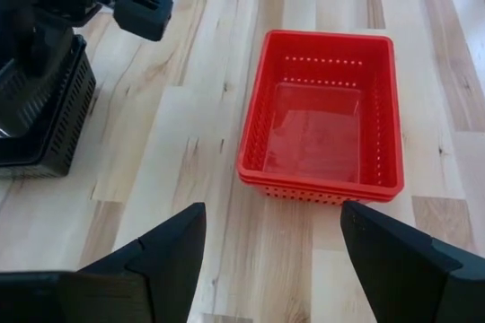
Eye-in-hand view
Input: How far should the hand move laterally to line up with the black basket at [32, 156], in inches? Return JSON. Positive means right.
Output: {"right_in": -7.7}
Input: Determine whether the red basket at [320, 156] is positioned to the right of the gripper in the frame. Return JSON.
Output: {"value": true}
